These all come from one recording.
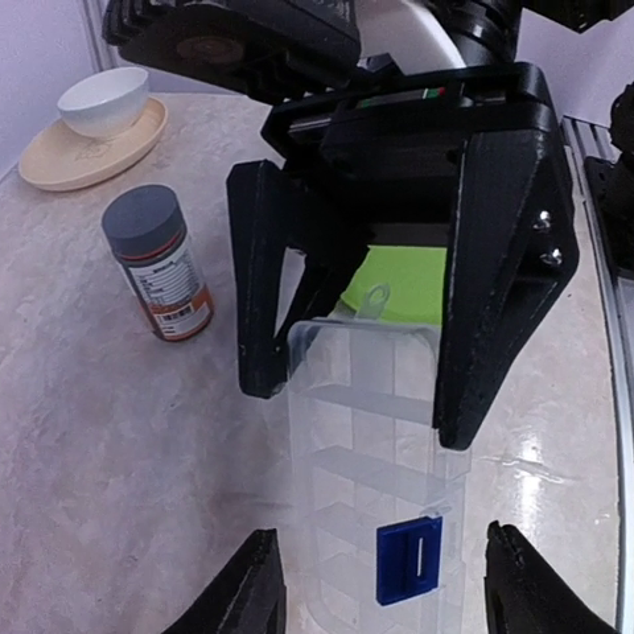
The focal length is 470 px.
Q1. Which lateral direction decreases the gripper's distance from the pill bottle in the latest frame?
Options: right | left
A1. left

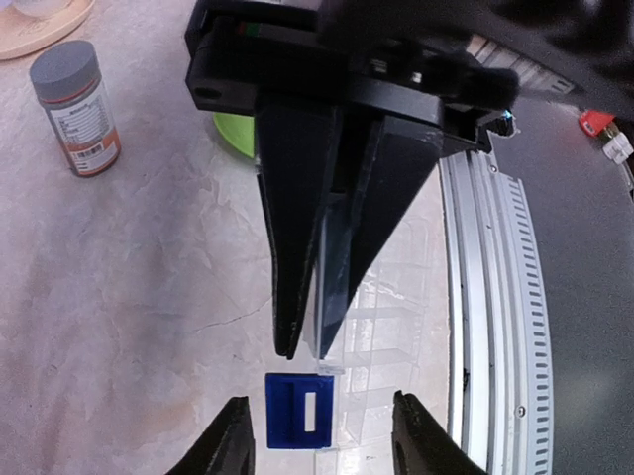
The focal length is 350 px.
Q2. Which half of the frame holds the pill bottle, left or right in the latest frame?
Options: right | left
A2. left

